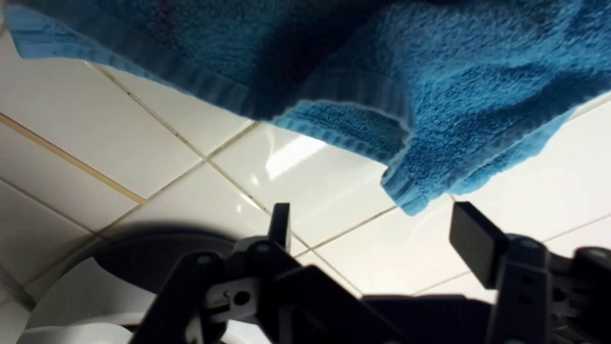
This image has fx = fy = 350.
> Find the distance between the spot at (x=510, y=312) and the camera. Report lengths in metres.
It's 0.080 metres away.
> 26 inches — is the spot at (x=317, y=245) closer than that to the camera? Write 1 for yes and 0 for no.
1
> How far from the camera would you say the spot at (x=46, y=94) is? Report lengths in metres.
The spot at (x=46, y=94) sits about 0.189 metres away.
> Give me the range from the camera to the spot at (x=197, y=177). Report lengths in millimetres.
About 230 millimetres from the camera.
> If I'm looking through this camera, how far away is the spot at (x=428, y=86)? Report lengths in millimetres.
It's roughly 173 millimetres from the lens.
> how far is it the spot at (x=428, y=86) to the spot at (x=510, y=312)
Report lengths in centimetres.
Roughly 12.1 centimetres in a straight line.
